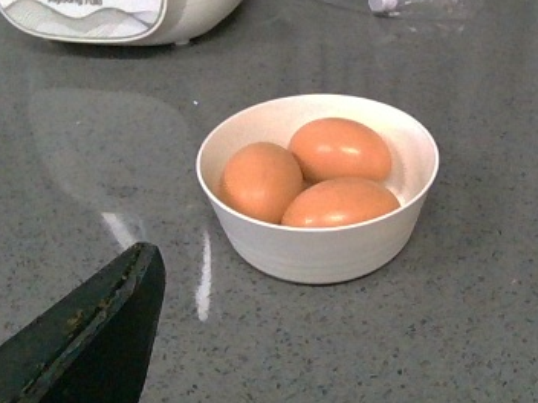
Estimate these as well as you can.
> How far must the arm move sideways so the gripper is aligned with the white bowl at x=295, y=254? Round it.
left 3cm
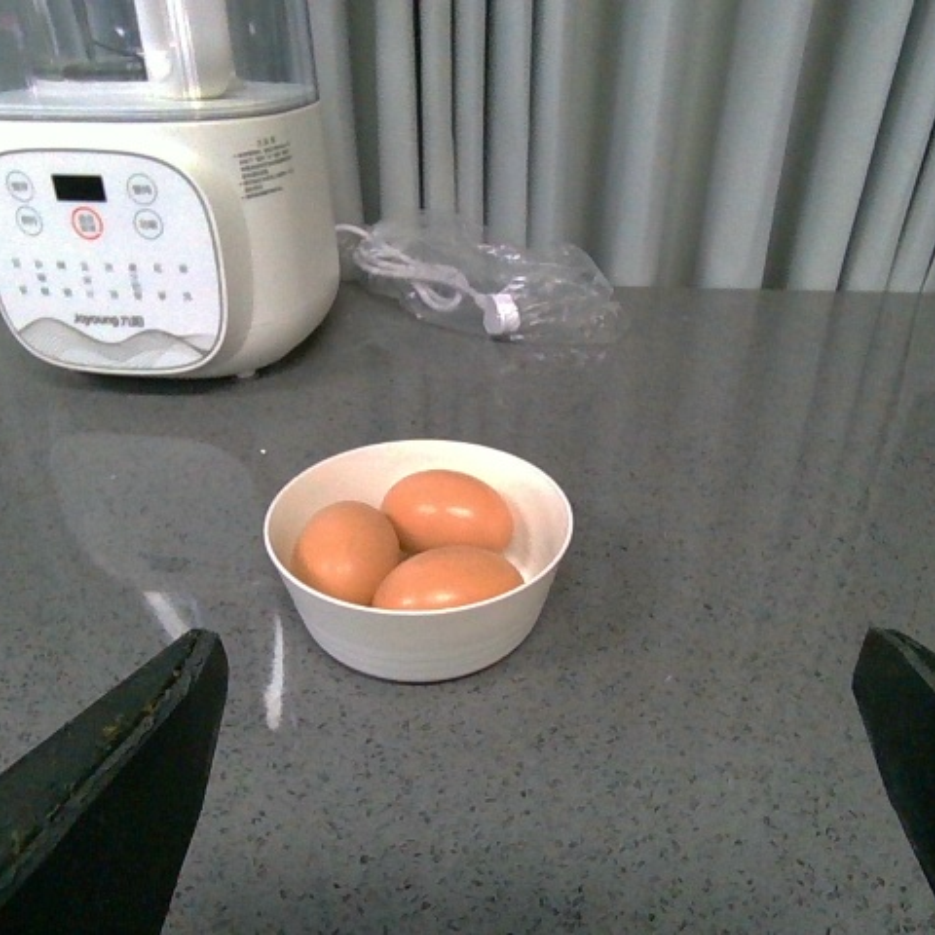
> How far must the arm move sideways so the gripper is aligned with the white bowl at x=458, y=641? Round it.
left 1cm
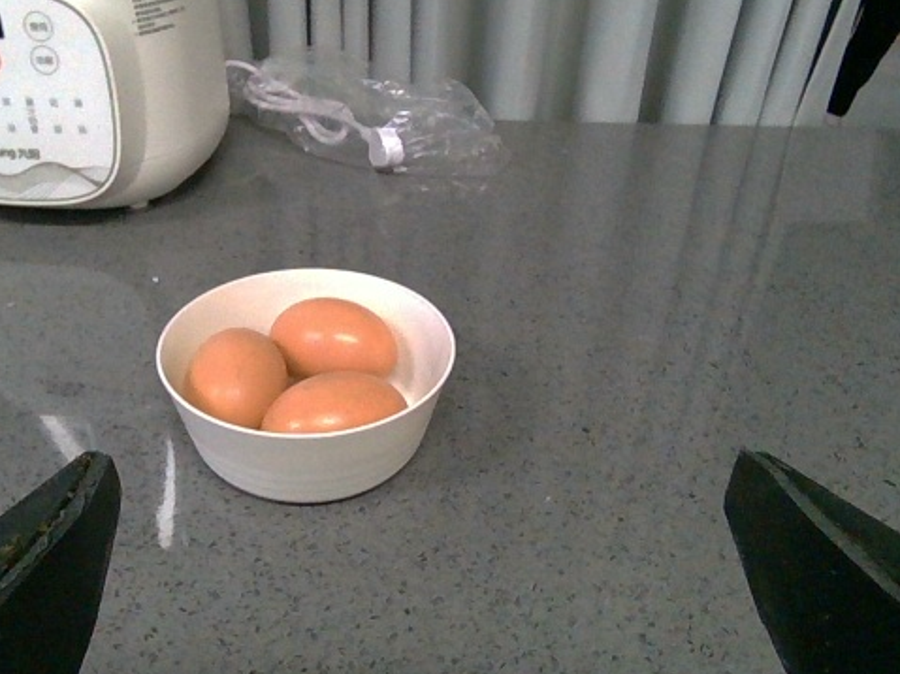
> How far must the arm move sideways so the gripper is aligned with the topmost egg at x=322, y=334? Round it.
left 2cm
